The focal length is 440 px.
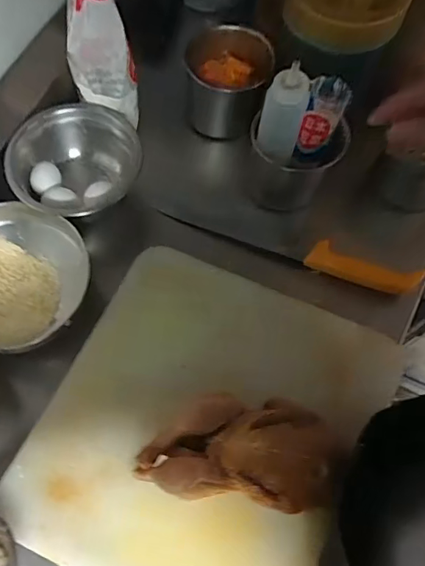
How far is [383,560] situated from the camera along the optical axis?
0.26 m

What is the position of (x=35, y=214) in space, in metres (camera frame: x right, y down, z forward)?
(-0.239, -0.084, 0.592)

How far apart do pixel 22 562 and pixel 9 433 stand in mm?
158

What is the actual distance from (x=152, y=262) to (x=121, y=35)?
0.27 m

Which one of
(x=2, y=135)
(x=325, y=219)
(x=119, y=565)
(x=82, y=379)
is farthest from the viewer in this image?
(x=2, y=135)

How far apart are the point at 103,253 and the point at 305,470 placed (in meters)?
0.43

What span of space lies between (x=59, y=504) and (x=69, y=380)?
144 millimetres

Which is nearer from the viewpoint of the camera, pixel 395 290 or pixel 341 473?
pixel 341 473

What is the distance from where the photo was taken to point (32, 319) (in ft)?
1.75

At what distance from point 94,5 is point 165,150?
0.20 m

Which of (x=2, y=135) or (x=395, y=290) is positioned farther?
(x=2, y=135)

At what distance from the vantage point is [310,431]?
41.2cm

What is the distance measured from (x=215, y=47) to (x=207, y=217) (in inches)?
9.51

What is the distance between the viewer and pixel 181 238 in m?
0.66

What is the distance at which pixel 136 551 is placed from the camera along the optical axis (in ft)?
1.28

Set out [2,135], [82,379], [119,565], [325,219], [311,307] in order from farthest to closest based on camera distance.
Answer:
[2,135], [325,219], [311,307], [82,379], [119,565]

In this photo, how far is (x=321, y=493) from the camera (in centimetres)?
38.3

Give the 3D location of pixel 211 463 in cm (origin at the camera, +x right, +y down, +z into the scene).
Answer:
(-0.1, 16.9, 38.6)

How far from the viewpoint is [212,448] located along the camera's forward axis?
0.40 meters

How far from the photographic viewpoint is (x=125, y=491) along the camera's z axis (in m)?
0.42

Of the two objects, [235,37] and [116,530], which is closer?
[116,530]

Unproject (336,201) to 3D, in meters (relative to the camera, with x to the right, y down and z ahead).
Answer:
(0.160, -0.096, 0.678)

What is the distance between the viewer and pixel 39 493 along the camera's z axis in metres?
0.41
